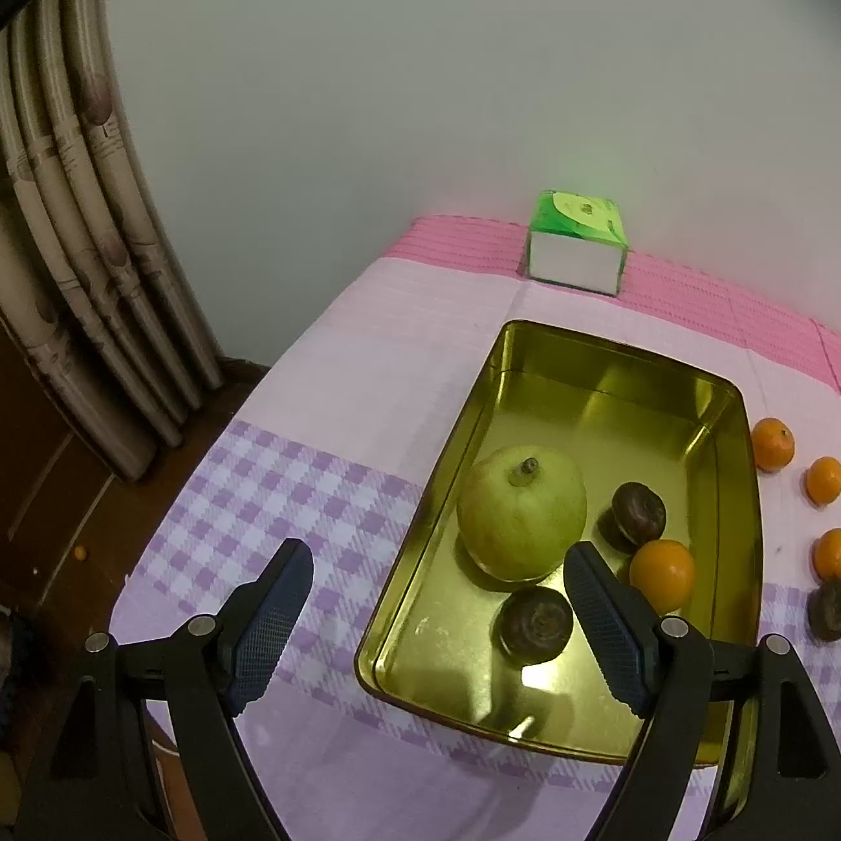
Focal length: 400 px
Moving the orange near (662, 565) toward the green fruit near (523, 497): is that a move to the left or to the right in this view? Format: JSON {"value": "left"}
The orange near (662, 565) is the goal; which way does the gold tin tray near (641, 416) move relative to the camera: farther or closer? Format: JSON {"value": "closer"}
Hey, can you tell me if the green fruit near (523, 497) is wider than 2.9 cm? Format: JSON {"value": true}
Going by the picture alone, is the orange near (662, 565) up or down from the gold tin tray near (641, 416)? One word. Format: JSON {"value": "down"}
Benchmarked against the green-topped tissue box near (576, 235), is the green fruit near (523, 497) farther or closer from the viewer's standpoint? Format: JSON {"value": "closer"}
Does the green fruit near (523, 497) need to move down or up in the image so that it reaches the green-topped tissue box near (576, 235)? Format: JSON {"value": "up"}
